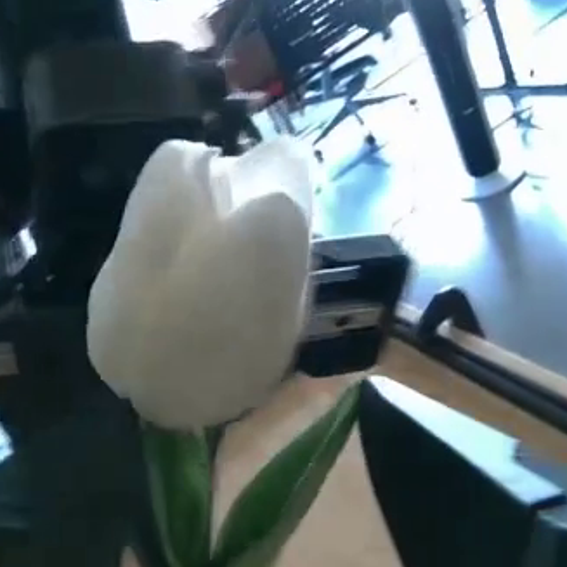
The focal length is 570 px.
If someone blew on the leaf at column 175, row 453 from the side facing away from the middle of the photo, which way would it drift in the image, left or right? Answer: right
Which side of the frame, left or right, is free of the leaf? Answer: right
